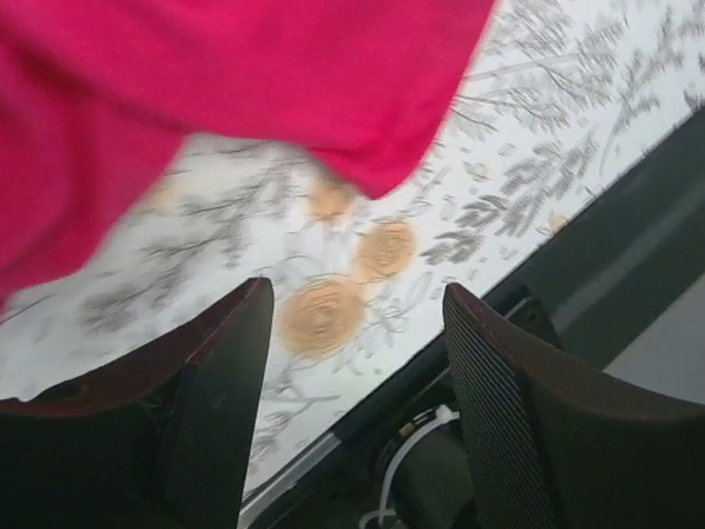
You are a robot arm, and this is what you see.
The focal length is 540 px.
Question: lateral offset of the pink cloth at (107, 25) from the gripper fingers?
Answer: Should be 0.07 metres to the left.

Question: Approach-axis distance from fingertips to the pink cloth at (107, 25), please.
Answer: Still 0.05 metres.

